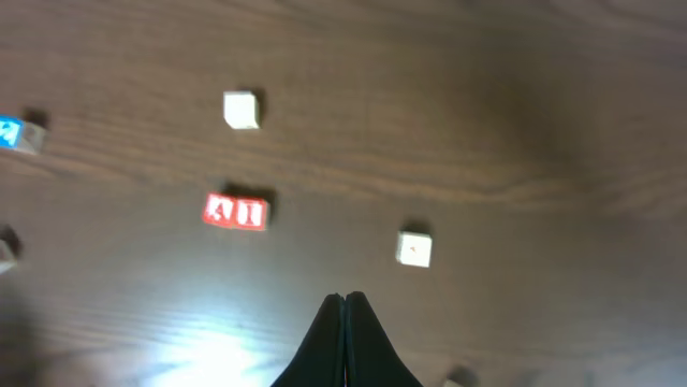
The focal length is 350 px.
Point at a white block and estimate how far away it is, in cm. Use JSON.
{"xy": [413, 254], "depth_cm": 37.0}
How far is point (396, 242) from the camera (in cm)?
39.9
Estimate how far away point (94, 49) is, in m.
0.403
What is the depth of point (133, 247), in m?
0.385
